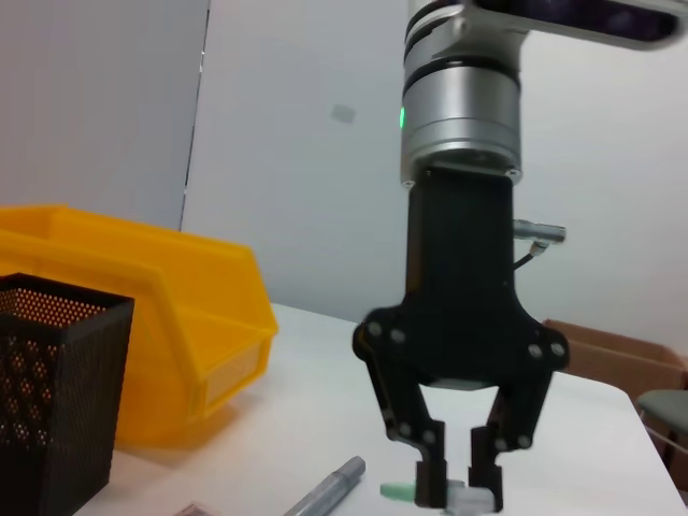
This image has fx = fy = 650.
lens-to-point at [499, 312] distance: 0.3 metres
lens-to-point at [574, 194] distance: 2.7 metres
lens-to-point at [157, 194] distance: 0.8 metres
lens-to-point at [667, 157] distance: 2.6 metres
lens-to-point at [129, 32] distance: 0.7 metres
